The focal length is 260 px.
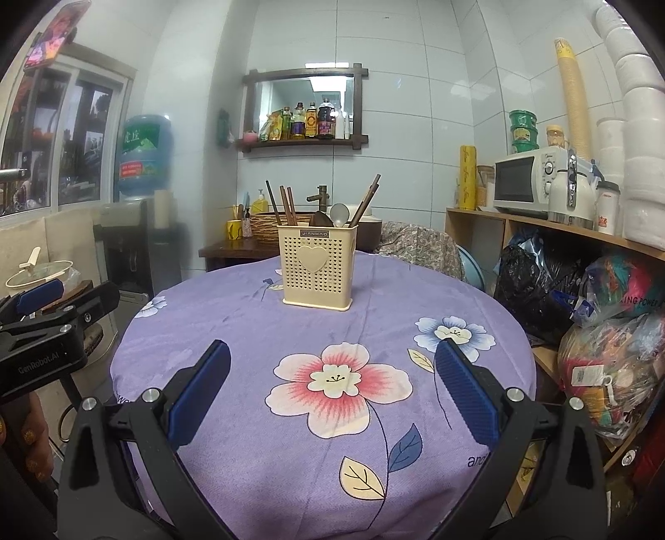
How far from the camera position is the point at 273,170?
55.18 inches

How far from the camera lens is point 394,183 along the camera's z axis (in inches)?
54.67

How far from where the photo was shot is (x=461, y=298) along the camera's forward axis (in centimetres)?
51.2

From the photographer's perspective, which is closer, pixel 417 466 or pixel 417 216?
pixel 417 466

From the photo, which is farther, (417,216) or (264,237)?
(417,216)

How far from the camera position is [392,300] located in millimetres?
512

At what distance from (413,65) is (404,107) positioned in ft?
1.12

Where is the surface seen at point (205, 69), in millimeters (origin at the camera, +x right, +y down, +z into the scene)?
(-652, -1014, 882)

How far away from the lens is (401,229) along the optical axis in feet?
3.49

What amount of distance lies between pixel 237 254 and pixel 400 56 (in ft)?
5.05

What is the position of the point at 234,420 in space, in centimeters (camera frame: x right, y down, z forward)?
(-9.7, 15.0, 20.5)

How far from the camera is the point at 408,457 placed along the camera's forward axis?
0.17m

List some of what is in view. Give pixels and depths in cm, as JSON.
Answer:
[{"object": "purple flowered cloth", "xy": [233, 332], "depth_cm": 37.4}]

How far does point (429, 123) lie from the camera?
1.28 metres

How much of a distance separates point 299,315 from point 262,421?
0.813 feet

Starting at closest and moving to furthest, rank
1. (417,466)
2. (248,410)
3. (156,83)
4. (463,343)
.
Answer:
1. (417,466)
2. (248,410)
3. (463,343)
4. (156,83)

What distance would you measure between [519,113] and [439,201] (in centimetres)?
73.7

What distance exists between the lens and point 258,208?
4.547 feet
